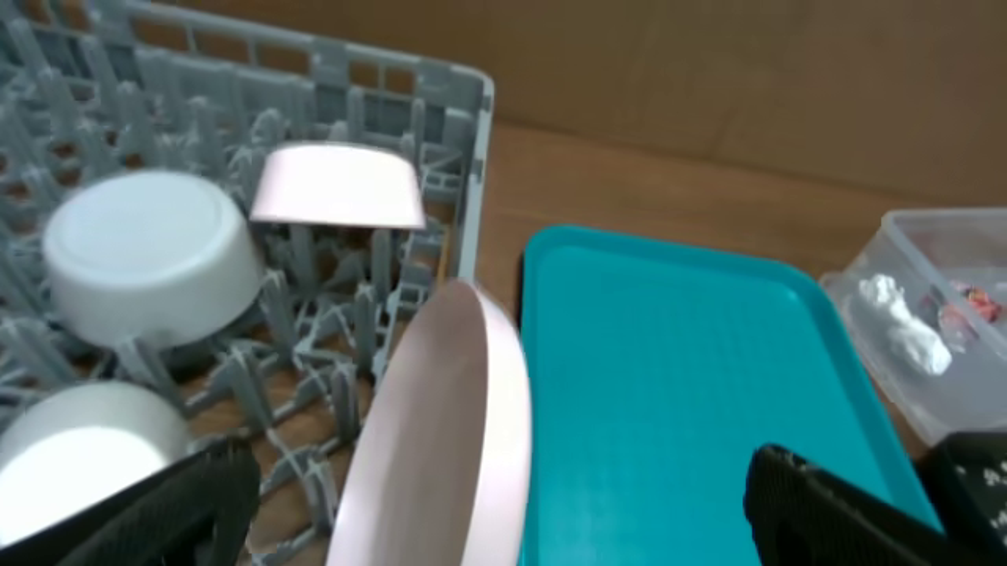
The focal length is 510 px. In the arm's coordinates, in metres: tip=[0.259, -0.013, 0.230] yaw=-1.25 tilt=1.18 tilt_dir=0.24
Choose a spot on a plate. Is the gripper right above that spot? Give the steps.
Plate: pixel (449, 411)
Spot straight below the gripper: (464, 531)
Offset right in the image ~ 0.000 m
Offset up in the image ~ 0.074 m
Image right, in the arm's axes = (cos(yaw), sin(yaw)) = (cos(-1.25), sin(-1.25)) = (0.315, -0.949)
Image up, in the arm's axes = (-sin(yaw), cos(yaw)) = (0.949, 0.315)
Move = offset right * image right + offset up * image up = 0.000 * (0.315, -0.949) + 0.074 * (0.949, 0.315) = (0.070, 0.023) m
Goal = tip + move = (0.259, -0.013) + (0.070, 0.023) = (0.329, 0.010) m
Distance to move = sqrt(0.070**2 + 0.023**2) = 0.074 m
Lined up (within 0.02 m)? 0.074 >= 0.02, so no
